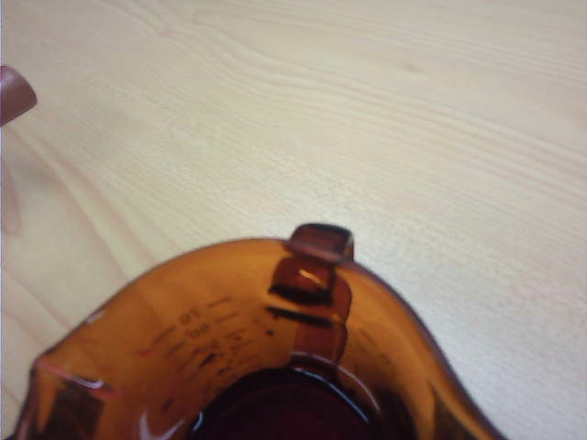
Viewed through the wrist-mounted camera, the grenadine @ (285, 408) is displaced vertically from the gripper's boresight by 0.012 metres down.
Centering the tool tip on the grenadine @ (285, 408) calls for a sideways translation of 0.006 metres right.
